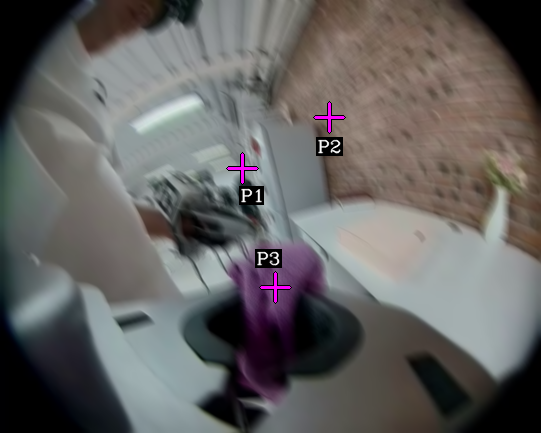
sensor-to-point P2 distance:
92 centimetres
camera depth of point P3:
8 centimetres
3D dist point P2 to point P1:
401 centimetres
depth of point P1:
447 centimetres
